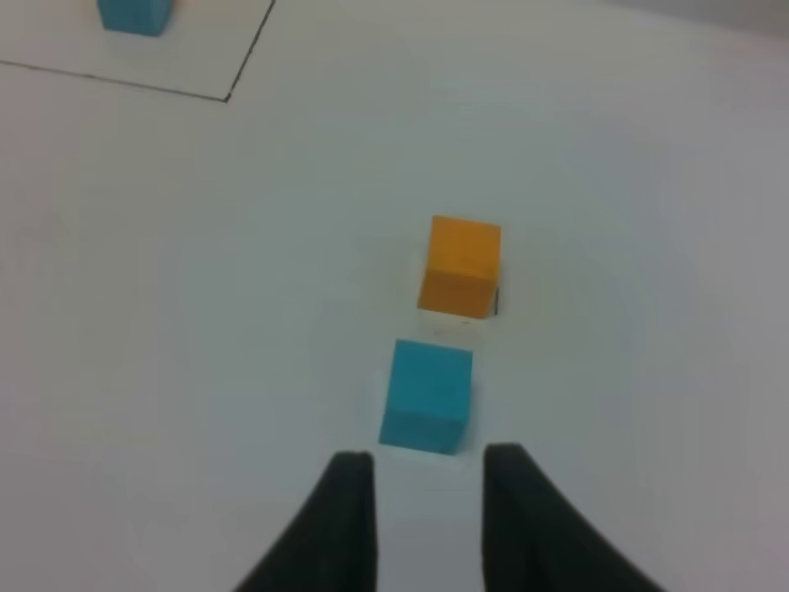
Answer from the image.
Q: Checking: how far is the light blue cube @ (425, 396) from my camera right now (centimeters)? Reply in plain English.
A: In camera coordinates, the light blue cube @ (425, 396) has a depth of 36.1 cm.
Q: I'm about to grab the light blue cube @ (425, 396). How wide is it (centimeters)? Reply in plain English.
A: The light blue cube @ (425, 396) measures 4.0 cm across.
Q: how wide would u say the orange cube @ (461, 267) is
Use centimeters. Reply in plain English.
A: The physical width of the orange cube @ (461, 267) comes out to 4.1 cm.
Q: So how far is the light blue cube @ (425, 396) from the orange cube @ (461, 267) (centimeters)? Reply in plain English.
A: Straight-line distance, the light blue cube @ (425, 396) to the orange cube @ (461, 267): 8.3 cm.
